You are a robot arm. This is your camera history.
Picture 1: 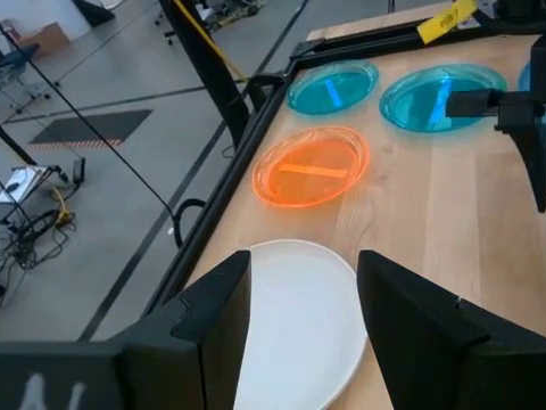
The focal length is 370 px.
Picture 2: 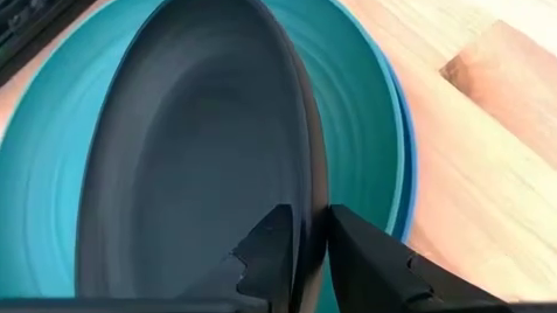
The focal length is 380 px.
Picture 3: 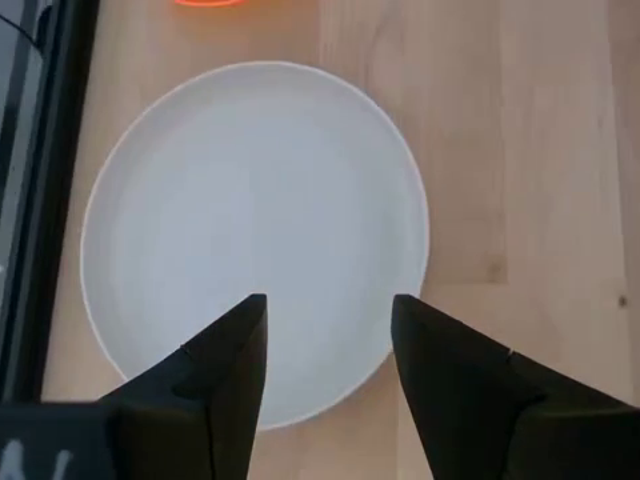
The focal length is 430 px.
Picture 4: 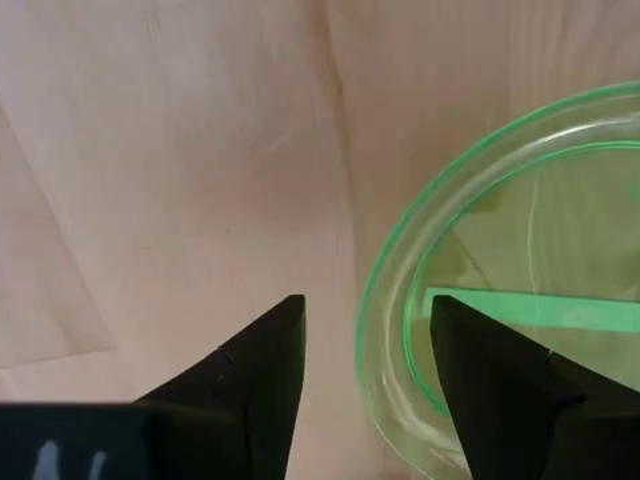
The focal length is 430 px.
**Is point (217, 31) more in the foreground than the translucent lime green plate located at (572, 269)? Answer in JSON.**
{"value": true}

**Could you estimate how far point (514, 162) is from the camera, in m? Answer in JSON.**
{"value_m": 0.13}

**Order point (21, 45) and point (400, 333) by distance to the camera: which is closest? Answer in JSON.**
{"value": "point (21, 45)"}

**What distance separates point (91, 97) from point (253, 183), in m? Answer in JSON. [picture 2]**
{"value_m": 0.19}

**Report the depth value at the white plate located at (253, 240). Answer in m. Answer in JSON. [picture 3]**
{"value_m": 0.23}

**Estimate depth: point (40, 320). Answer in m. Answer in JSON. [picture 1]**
{"value_m": 1.81}

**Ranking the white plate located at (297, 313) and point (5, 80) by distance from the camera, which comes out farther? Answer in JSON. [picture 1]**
{"value": "point (5, 80)"}

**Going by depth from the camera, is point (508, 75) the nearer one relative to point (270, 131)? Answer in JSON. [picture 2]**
{"value": false}

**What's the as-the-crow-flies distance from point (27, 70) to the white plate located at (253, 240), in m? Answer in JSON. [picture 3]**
{"value_m": 1.72}

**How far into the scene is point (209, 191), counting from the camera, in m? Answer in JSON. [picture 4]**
{"value_m": 0.13}

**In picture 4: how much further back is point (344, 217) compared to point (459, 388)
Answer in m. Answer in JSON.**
{"value_m": 0.05}

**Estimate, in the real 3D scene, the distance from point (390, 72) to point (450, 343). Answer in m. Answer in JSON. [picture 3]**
{"value_m": 0.19}

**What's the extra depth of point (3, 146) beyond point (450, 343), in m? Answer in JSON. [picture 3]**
{"value_m": 1.37}

